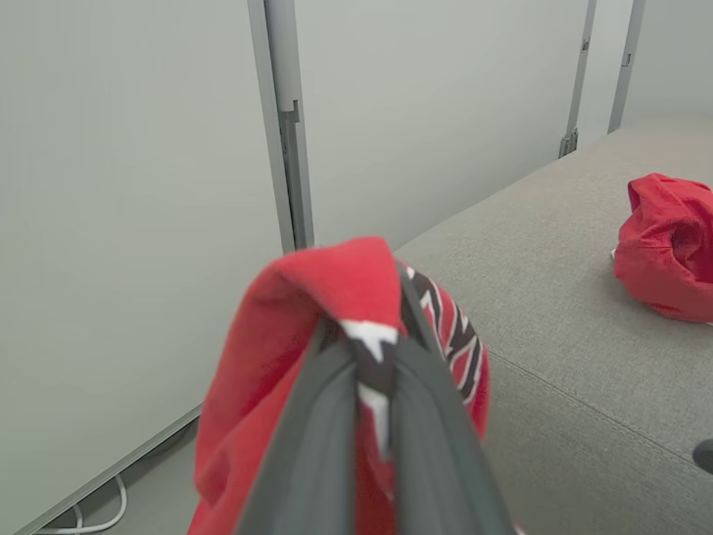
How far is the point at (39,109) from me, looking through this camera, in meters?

Approximately 0.492 m

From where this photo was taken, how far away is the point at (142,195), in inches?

Approximately 23.8 in

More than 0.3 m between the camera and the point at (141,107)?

Yes

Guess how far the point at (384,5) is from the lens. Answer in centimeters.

Approximately 77.4 cm

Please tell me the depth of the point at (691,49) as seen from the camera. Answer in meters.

Approximately 1.143 m

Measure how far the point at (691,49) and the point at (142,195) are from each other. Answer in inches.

Approximately 52.8 in

